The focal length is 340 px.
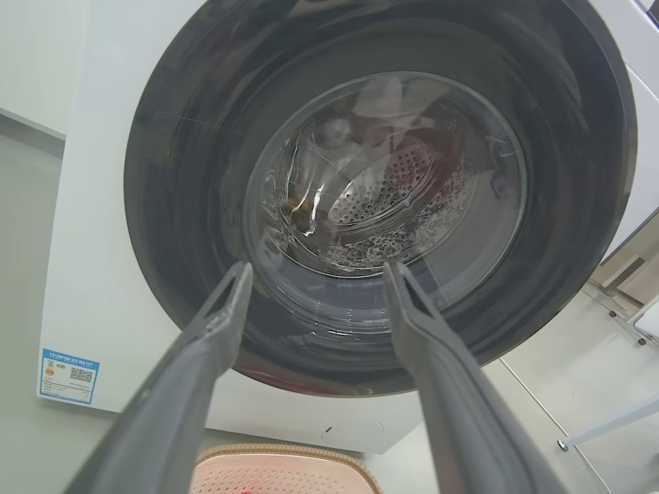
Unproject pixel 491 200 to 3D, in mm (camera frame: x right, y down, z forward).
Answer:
(178, -51, 375)

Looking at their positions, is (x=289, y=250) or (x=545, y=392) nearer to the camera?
(x=289, y=250)

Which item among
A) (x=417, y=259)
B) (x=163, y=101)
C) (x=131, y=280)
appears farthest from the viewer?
(x=417, y=259)

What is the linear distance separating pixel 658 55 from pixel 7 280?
0.924 meters

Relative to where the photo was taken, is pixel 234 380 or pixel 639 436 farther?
pixel 639 436

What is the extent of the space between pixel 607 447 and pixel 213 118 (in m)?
1.557

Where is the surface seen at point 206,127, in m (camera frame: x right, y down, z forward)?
(-0.097, -0.094, 0.255)

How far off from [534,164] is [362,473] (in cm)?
44.7

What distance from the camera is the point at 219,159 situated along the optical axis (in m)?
0.276

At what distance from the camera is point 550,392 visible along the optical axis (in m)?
1.242

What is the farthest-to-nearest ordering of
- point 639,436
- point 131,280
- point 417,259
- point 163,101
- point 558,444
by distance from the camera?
point 639,436, point 558,444, point 417,259, point 131,280, point 163,101

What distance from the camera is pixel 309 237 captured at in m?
0.400

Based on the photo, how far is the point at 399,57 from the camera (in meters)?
0.252

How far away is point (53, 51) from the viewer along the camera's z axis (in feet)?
2.385

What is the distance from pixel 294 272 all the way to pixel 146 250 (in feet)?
0.534

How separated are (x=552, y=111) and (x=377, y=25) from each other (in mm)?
166

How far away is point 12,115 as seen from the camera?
80.6 centimetres

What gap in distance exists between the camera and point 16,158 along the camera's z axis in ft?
2.591

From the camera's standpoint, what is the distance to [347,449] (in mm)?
661

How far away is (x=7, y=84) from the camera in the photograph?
76.4 centimetres

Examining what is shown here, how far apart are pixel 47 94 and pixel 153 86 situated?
84.4 centimetres

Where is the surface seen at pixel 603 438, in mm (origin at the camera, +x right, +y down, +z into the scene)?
(945, 660, 1166)

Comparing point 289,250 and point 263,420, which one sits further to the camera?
point 263,420
